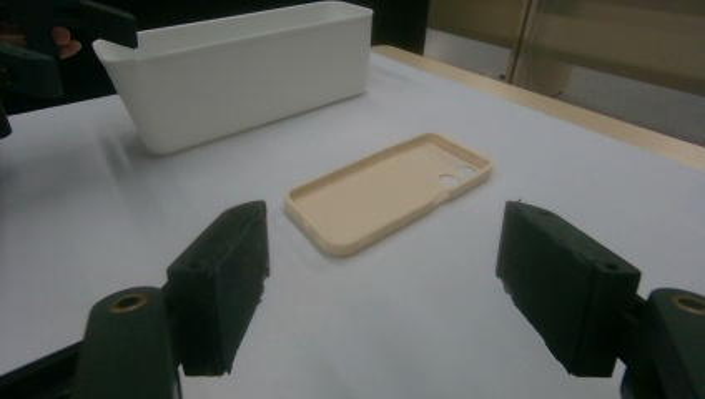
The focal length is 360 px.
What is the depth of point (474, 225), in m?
0.268
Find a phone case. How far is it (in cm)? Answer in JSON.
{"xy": [368, 198], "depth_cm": 29.4}
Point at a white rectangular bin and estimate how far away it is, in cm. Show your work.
Location: (216, 77)
Edge pixels: (122, 98), (369, 49)
Span in pixels = √((369 − 122)² + (98 − 49)²) = 252 px
Actual span ≈ 25.6 cm
Depth = focal length × actual span ÷ span in pixels = 360 × 25.6 ÷ 252 = 36.6 cm
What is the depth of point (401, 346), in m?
0.195
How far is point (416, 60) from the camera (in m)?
0.621
